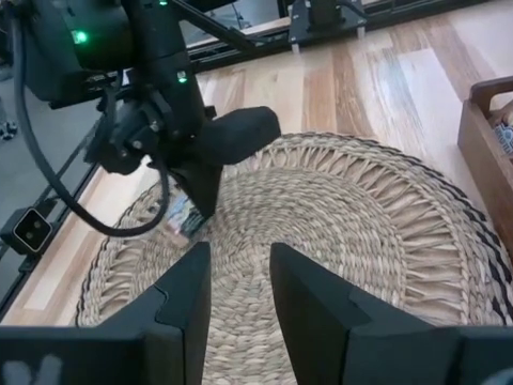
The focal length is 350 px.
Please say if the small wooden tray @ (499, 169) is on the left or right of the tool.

right

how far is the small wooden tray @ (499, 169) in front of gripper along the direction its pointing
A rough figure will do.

approximately 153 mm

